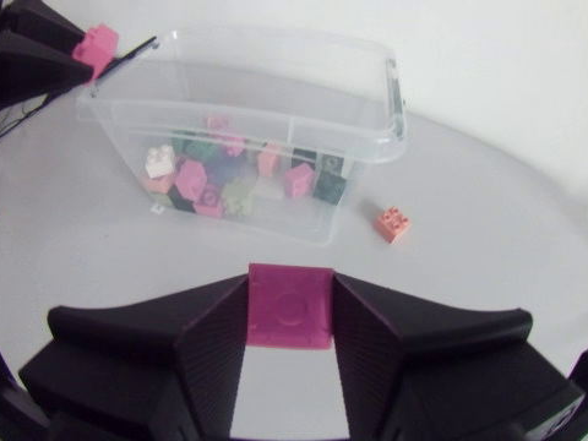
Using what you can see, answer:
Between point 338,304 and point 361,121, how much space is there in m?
0.269

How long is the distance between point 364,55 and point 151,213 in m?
0.321

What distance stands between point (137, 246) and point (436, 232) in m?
0.374

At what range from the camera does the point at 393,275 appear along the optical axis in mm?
294

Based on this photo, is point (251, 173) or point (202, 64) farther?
point (202, 64)

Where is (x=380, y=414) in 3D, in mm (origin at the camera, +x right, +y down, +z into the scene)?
(19, 44, 50)

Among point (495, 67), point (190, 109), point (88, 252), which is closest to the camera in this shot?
point (190, 109)

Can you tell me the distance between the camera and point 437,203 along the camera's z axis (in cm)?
35.4

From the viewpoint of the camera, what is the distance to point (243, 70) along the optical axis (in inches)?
12.00

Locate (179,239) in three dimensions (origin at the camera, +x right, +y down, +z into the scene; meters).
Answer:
(-0.135, 0.023, 0.309)

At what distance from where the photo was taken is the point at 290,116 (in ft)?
0.517

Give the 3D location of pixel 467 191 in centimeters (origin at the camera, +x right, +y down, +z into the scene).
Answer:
(26.8, -4.1, 37.0)

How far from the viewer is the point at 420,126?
45.7 cm

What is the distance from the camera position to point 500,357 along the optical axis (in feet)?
0.126

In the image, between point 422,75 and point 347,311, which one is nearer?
point 347,311

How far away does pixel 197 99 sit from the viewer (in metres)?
0.347

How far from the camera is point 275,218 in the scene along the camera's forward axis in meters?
0.287

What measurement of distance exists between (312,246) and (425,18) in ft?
1.356

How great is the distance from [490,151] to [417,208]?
0.870ft

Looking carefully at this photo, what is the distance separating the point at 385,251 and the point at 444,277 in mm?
80

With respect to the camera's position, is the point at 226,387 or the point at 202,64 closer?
the point at 226,387

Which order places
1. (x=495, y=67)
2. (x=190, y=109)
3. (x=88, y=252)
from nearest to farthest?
1. (x=190, y=109)
2. (x=88, y=252)
3. (x=495, y=67)

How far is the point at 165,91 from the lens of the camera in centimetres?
30.5
